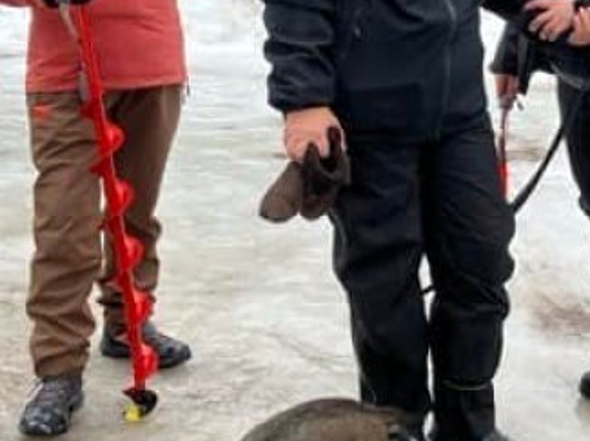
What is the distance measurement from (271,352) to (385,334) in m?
1.00

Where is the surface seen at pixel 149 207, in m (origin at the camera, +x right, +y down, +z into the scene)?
(-0.48, -0.05, 3.61)

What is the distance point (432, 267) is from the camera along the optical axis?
114 inches

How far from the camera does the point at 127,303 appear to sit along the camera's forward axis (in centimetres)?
329

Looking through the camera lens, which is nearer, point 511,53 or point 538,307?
point 511,53

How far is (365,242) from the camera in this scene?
2716mm

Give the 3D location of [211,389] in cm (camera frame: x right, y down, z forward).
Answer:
(-26, 54, 350)

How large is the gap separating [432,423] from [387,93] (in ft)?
3.63

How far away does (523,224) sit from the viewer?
5.24 meters

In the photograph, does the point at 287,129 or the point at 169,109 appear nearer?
the point at 287,129

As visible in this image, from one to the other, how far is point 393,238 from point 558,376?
1.19 m

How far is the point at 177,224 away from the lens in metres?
5.28

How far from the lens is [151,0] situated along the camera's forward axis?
329 cm

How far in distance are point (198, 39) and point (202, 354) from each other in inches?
315

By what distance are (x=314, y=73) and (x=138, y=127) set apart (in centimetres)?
105

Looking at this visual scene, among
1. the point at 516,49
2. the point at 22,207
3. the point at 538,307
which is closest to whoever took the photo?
the point at 516,49

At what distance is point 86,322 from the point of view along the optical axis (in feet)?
11.1

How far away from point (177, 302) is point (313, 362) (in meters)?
0.82

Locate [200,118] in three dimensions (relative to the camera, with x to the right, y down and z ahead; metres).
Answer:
(-0.68, -0.75, 7.78)

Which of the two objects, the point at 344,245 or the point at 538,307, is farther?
the point at 538,307

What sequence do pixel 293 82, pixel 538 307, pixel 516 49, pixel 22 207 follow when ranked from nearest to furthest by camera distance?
pixel 293 82, pixel 516 49, pixel 538 307, pixel 22 207

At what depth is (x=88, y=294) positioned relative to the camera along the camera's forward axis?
3357mm

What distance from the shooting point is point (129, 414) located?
10.9 ft
